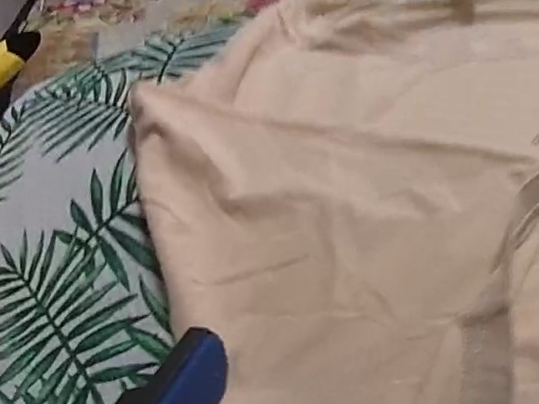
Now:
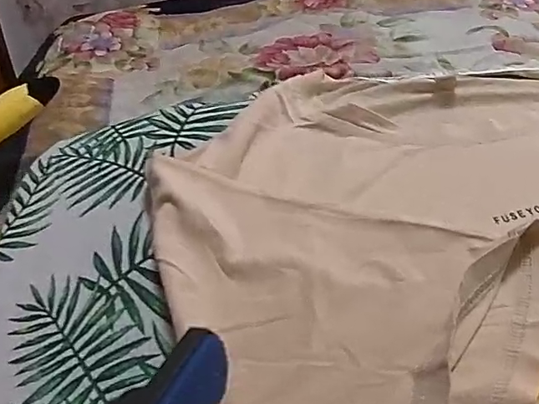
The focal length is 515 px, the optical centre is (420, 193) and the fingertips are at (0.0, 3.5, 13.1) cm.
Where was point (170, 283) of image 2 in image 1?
[158, 228]
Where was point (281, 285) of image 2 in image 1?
[293, 222]
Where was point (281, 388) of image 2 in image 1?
[302, 347]
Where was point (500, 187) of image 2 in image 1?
[538, 106]
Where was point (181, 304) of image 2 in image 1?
[172, 250]
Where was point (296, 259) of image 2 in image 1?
[310, 190]
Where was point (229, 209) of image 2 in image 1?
[227, 138]
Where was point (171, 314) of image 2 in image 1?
[161, 263]
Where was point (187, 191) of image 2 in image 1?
[177, 120]
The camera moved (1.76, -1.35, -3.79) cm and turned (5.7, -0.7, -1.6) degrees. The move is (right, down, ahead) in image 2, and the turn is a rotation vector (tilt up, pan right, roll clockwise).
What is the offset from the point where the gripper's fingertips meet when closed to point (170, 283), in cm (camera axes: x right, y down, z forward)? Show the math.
In image 1: (158, 228)
Lens distortion: too large to triangulate
Depth by eye ~ 20.8 cm
Right of the camera ~ -11.2 cm
Down from the camera ~ 4.0 cm
Offset = (right, down, depth) - fingertips = (-11.2, 4.0, 20.8) - (0.0, 3.5, 13.1) = (-11.2, 0.5, 7.7) cm
Between the fingers? no
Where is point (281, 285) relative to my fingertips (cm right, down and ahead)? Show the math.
In image 1: (293, 222)
Lens distortion: too large to triangulate
Depth by eye ~ 22.6 cm
Right of the camera ~ -6.4 cm
Down from the camera ~ 4.2 cm
Offset = (right, down, depth) - fingertips = (-6.4, 4.2, 22.6) - (0.0, 3.5, 13.1) = (-6.4, 0.7, 9.5) cm
Between the fingers? no
